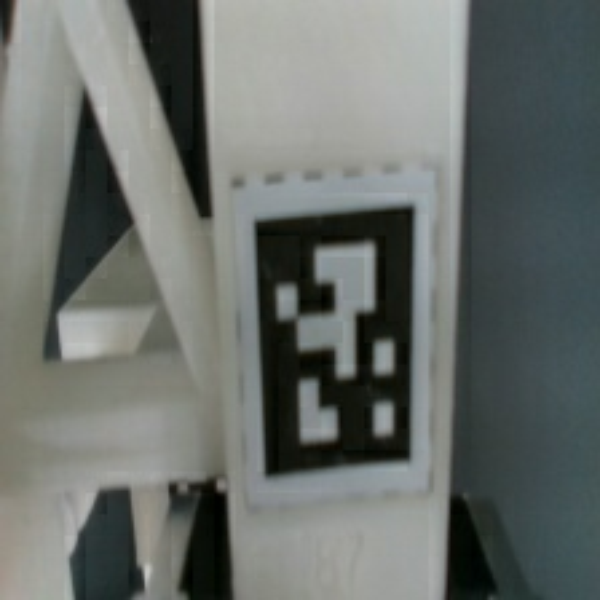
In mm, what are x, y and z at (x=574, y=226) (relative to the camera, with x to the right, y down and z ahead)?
(133, -19, 209)

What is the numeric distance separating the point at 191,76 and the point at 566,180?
179 millimetres

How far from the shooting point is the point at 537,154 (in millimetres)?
202

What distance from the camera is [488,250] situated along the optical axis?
0.209 metres

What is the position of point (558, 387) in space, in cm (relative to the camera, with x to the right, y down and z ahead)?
(13.4, 2.7, 22.4)

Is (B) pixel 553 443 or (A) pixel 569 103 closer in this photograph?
(A) pixel 569 103

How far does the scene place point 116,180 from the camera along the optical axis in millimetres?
198

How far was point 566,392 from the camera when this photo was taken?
225 millimetres

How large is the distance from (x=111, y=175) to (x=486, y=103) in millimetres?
175

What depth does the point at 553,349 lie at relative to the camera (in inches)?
8.67

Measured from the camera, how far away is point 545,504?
9.32 inches

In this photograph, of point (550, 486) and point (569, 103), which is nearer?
point (569, 103)

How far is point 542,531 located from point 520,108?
135 mm

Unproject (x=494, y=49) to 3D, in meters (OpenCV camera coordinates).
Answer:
(0.086, -0.063, 0.193)

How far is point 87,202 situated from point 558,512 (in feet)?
0.868

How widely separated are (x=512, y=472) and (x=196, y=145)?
0.630ft

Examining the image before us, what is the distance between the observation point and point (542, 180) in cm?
20.4

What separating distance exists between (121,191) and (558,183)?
208 millimetres

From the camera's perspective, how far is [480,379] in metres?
0.222

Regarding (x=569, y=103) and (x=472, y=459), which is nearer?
(x=569, y=103)

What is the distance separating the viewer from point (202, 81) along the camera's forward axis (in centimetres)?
19.1
